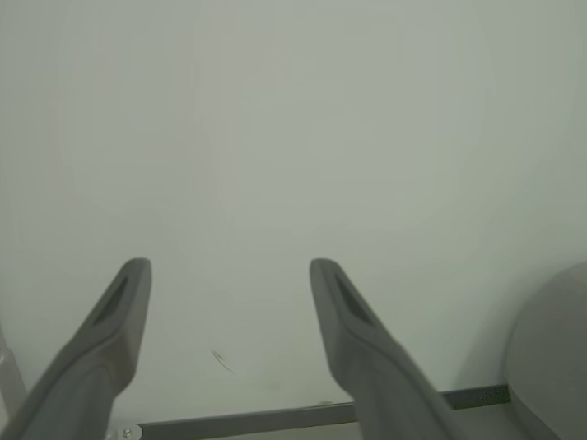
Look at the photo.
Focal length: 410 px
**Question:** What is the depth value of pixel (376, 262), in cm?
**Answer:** 66.5 centimetres.

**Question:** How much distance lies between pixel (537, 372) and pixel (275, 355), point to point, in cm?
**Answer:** 40.9 centimetres.

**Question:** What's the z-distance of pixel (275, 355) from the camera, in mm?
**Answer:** 692 millimetres.

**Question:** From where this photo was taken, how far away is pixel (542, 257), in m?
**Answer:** 0.723 metres.

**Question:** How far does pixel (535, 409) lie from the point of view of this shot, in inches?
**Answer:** 27.1 inches.

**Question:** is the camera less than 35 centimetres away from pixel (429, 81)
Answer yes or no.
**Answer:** No.

